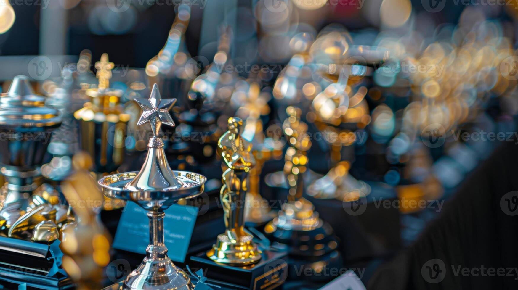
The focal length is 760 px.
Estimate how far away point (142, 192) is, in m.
0.959
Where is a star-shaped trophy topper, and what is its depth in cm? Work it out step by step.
Position in the image: (155, 110)
Edge pixels: (152, 86), (157, 135)
Span in pixels = √((157 - 152)² + (135 - 86)²) = 49 px
True span ≈ 6.6 cm
Distance from the camera = focal length · true span / span in pixels = 760 · 6.6 / 49 = 102.4 cm
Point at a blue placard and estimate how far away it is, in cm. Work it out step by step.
Position in the image: (140, 230)
Edge pixels: (115, 233), (193, 228)
Span in pixels = √((193 - 115)² + (233 - 228)²) = 78 px
True span ≈ 12.6 cm
Distance from the camera = focal length · true span / span in pixels = 760 · 12.6 / 78 = 122.8 cm
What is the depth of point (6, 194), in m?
1.243
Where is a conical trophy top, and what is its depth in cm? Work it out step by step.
Position in the image: (154, 165)
Edge pixels: (151, 209), (155, 84)
Span in pixels = √((155 - 151)² + (209 - 84)²) = 125 px
True span ≈ 16.4 cm
Distance from the camera = focal length · true span / span in pixels = 760 · 16.4 / 125 = 99.7 cm
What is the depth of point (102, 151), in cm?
141.0
